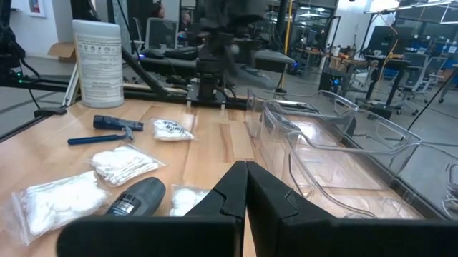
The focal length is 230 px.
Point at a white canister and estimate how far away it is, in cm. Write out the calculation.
Position in the image: (97, 35)
Edge pixels: (96, 21), (102, 107)
Apparent span = √((102 - 96)² + (107 - 21)²) = 86 px
Physical span ≈ 21.2 cm
Depth = focal length × physical span / apparent span = 230 × 21.2 / 86 = 56.7 cm
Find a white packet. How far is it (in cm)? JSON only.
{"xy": [119, 164], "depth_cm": 36.2}
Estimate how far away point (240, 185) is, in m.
0.077
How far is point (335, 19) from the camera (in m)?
5.149
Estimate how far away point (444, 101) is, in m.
5.549
